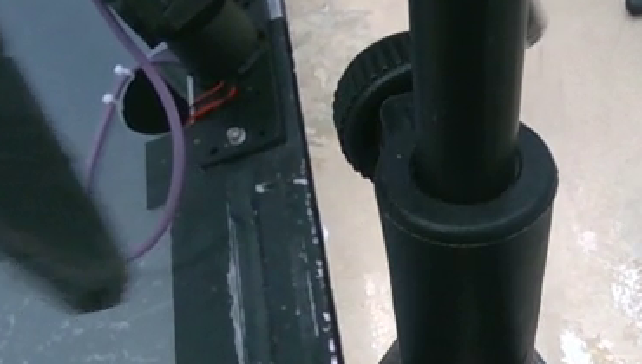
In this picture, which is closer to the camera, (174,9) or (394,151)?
(394,151)

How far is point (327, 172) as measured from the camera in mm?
561

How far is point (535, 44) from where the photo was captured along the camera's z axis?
0.534m

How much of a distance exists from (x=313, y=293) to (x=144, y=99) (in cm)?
25.1

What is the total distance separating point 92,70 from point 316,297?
33.3cm

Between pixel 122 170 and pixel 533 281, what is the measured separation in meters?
0.587

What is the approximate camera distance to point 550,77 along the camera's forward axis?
0.518m

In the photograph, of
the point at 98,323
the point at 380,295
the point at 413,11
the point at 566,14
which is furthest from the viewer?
the point at 98,323

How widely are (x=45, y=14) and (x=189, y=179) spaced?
28.9cm

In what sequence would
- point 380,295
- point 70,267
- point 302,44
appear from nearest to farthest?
point 70,267, point 380,295, point 302,44

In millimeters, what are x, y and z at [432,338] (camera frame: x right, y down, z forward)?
(13, 18, 87)

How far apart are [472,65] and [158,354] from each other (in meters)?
0.505

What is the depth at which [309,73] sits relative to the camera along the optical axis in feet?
2.036

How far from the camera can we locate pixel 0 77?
0.133 m

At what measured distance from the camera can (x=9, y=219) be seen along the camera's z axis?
0.117 meters

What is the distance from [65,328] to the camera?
0.583 metres

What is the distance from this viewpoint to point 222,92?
631 millimetres

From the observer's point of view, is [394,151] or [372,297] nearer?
[394,151]

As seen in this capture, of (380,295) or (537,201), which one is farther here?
(380,295)

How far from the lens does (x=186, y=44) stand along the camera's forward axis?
1.958 ft

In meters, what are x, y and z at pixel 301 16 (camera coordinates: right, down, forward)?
(-0.014, -0.138, 0.657)

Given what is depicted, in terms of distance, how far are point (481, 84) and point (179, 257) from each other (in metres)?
0.523

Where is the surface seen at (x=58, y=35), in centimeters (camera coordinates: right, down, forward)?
(-23.6, -13.4, 76.6)
